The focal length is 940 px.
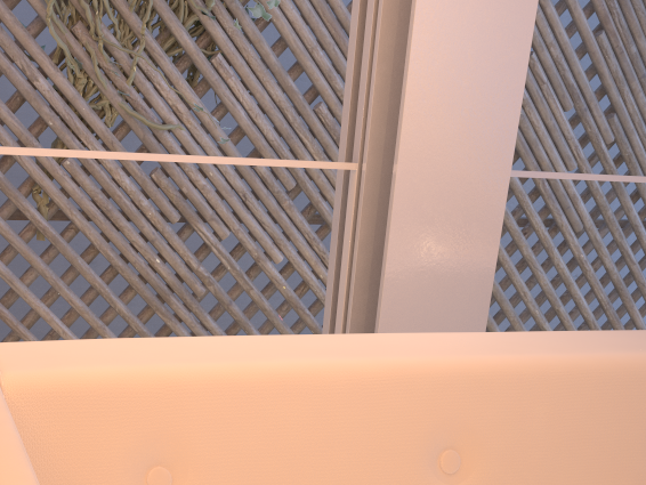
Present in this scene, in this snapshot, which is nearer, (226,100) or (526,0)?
(526,0)

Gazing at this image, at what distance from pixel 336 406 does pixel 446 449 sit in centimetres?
11

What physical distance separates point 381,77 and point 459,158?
0.44ft

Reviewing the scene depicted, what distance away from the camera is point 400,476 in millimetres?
734

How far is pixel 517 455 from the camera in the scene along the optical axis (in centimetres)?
78

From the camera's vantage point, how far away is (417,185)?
116cm

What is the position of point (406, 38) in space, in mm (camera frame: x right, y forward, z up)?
(91, 1220, 218)

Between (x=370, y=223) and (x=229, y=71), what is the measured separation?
159 cm

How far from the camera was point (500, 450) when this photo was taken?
2.54 ft

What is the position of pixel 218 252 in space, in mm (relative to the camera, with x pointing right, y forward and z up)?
(-295, 2767, -30)

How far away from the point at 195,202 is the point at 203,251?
0.16 m

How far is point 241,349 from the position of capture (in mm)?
757

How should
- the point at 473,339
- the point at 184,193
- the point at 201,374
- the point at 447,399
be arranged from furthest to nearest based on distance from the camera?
1. the point at 184,193
2. the point at 473,339
3. the point at 447,399
4. the point at 201,374

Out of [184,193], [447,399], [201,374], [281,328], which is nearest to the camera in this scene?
[201,374]

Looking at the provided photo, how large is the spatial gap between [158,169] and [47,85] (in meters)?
0.35

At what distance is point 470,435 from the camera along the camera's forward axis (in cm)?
77

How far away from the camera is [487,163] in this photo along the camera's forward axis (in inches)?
47.0

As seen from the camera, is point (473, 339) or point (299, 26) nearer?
point (473, 339)

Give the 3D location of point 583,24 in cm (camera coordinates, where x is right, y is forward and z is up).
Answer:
(77, 330, 61)

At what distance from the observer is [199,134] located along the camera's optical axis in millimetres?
2702

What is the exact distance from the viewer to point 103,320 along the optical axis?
267 cm

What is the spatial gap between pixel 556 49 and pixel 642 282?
0.90m

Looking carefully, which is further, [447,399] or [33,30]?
[33,30]
